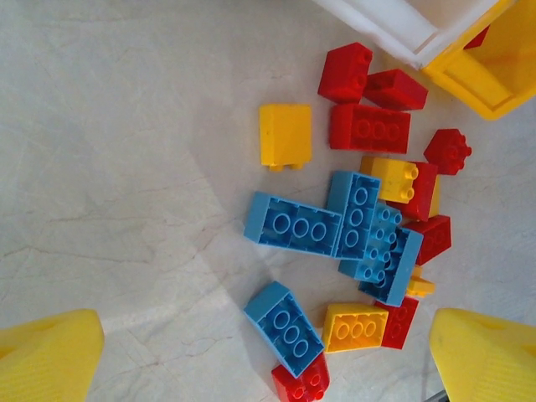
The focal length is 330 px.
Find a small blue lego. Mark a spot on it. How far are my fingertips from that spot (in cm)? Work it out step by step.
Where the fingertips would meet: pixel (266, 326), depth ~ 9.3 cm
Small blue lego: pixel (353, 197), depth ~ 23.9 cm
Ahead = object depth - fingertip depth = 23.9 - 9.3 = 14.6 cm
Right of the fingertips ~ 6.4 cm
Down from the fingertips ~ -3.9 cm
Straight-line distance = sqrt(ahead**2 + right**2 + down**2) = sqrt(14.6**2 + 6.4**2 + (-3.9)**2) = 16.4 cm
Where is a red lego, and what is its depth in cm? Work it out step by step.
Pixel: (343, 81)
Edges: (338, 102), (352, 44)
Apparent span = sqrt((352 - 338)**2 + (102 - 44)**2) = 60 px
Real span ~ 3.9 cm
Distance from the camera = focal length * real span / apparent span = 330 * 3.9 / 60 = 21.4 cm
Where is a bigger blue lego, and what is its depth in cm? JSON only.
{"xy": [274, 311], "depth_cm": 22.1}
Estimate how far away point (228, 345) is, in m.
0.230
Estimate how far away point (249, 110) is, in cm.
21.2
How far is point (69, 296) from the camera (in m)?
0.174
